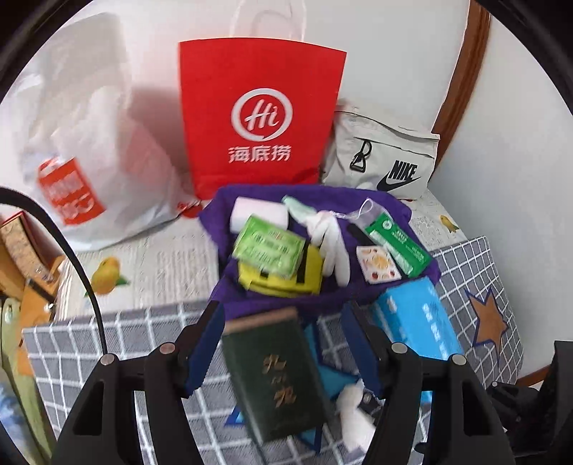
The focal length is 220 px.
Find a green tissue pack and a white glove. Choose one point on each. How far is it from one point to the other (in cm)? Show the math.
Green tissue pack: at (267, 247), depth ≈ 24.8 cm
White glove: at (323, 228), depth ≈ 25.5 cm
Difference across the image ≈ 6.8 cm
Depth difference = 25.5 - 24.8 = 0.7 cm
Total distance = sqrt(difference across the image^2 + depth difference^2) = sqrt(6.8^2 + 0.7^2) = 6.8 cm
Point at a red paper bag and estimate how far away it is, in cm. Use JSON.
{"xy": [259, 101], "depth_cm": 25.0}
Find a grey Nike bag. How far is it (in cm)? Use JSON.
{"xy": [375, 152], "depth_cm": 36.7}
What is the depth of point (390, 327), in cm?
24.3
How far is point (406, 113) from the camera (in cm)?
47.3
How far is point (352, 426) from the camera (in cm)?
17.5
